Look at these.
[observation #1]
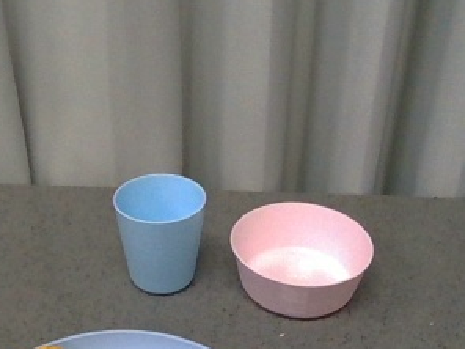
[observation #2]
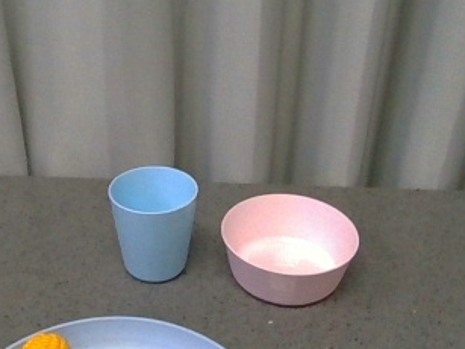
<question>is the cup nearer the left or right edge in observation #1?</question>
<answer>left</answer>
